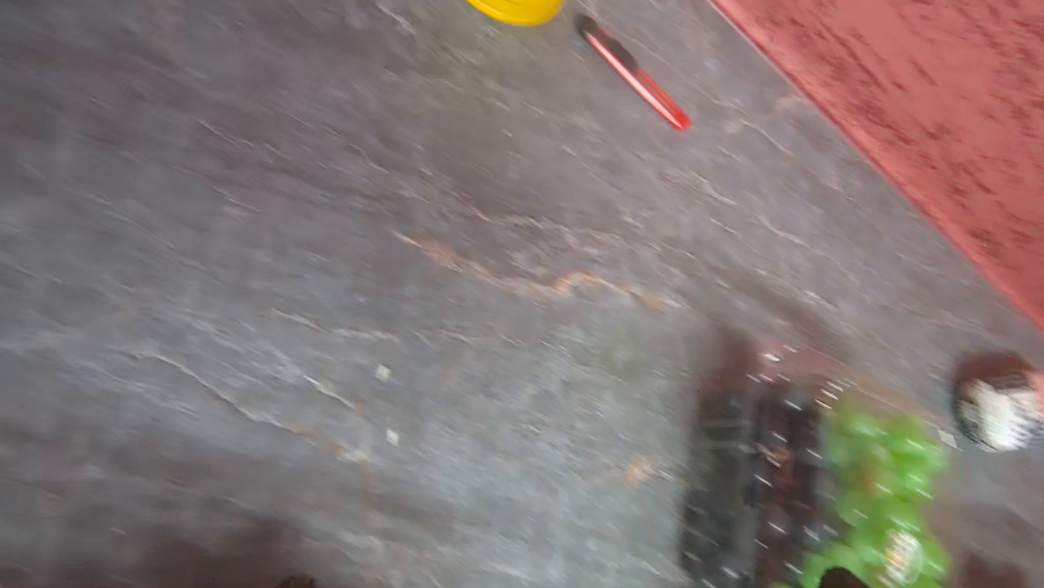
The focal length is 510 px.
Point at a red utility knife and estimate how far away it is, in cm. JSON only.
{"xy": [595, 35], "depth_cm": 34.4}
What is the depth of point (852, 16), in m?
0.41
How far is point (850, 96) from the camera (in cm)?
47.3
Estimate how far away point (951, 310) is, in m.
0.50
